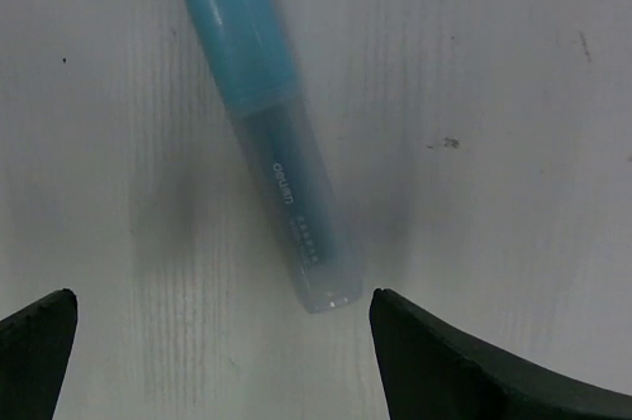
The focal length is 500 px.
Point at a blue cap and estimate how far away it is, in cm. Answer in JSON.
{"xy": [236, 20], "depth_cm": 14.7}
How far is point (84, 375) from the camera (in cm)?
20.1
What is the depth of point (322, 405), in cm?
19.4
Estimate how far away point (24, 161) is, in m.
0.182
